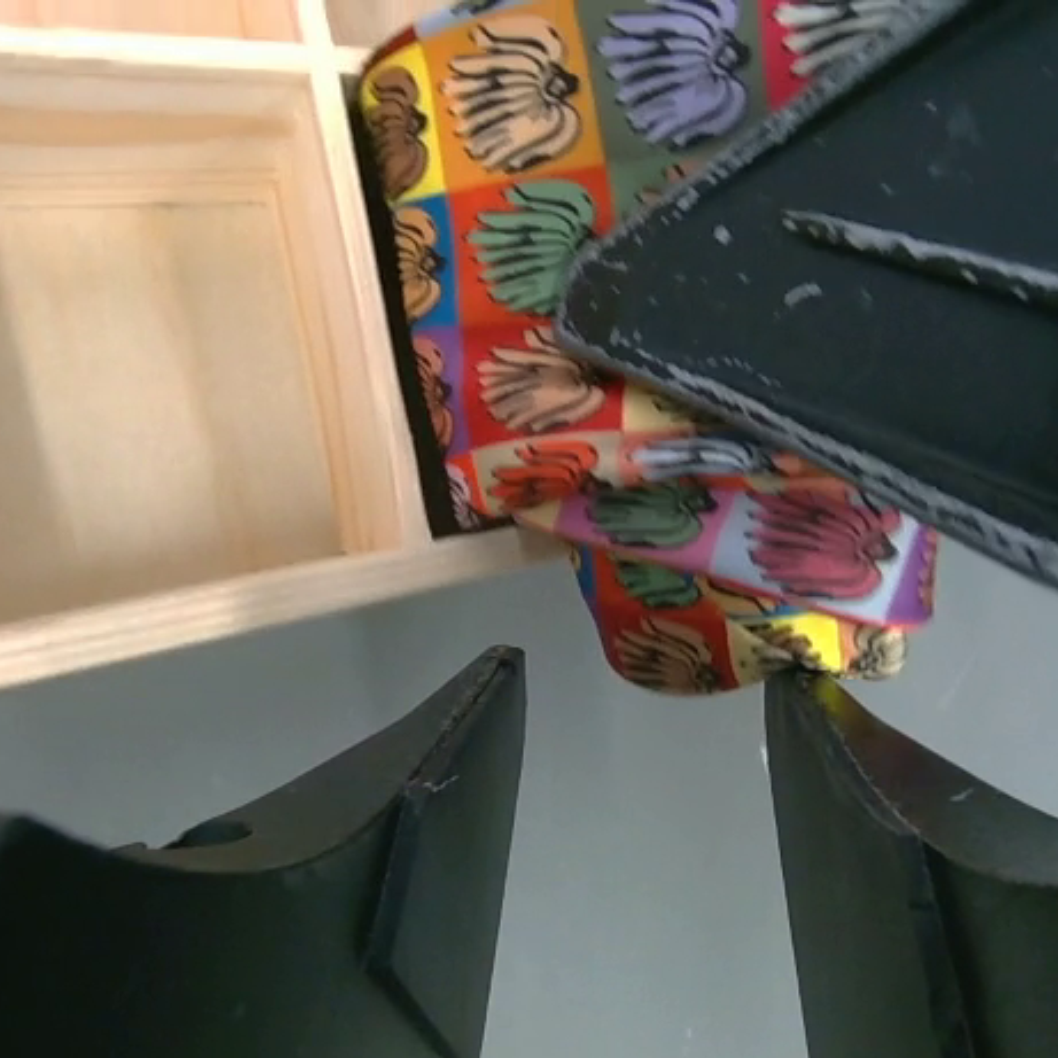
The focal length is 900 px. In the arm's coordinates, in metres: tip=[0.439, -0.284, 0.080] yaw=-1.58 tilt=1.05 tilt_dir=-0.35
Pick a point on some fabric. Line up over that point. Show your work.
Fabric: at (524, 120)
Spot straight below the gripper: (641, 667)
Gap right in the image ≈ -0.032 m
Gap up in the image ≈ 0.075 m
Image right, in the arm's axes = (cos(yaw), sin(yaw)) = (cos(-1.58), sin(-1.58)) = (-0.009, -1.000)
Image up, in the arm's axes = (-sin(yaw), cos(yaw)) = (1.000, -0.009)
Move = gap right × image right + gap up × image up = -0.032 × (-0.009, -1.000) + 0.075 × (1.000, -0.009) = (0.075, 0.031) m
Goal = tip + move = (0.439, -0.284) + (0.075, 0.031) = (0.514, -0.253) m
Distance to move = √(0.075² + 0.031²) = 0.081 m
Lined up before the move (within 0.02 m)? 0.081 ≥ 0.02, so no
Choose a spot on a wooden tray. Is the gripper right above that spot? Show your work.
Wooden tray: at (152, 453)
Spot straight below the gripper: (641, 667)
Gap right in the image ≈ -0.072 m
Gap up in the image ≈ 0.038 m
Image right, in the arm's axes = (cos(yaw), sin(yaw)) = (cos(-1.58), sin(-1.58)) = (-0.009, -1.000)
Image up, in the arm's axes = (-sin(yaw), cos(yaw)) = (1.000, -0.009)
Move = gap right × image right + gap up × image up = -0.072 × (-0.009, -1.000) + 0.038 × (1.000, -0.009) = (0.039, 0.072) m
Goal = tip + move = (0.439, -0.284) + (0.039, 0.072) = (0.478, -0.212) m
Distance to move = √(0.039² + 0.072²) = 0.082 m
Lined up (within 0.02 m)? 0.082 ≥ 0.02, so no
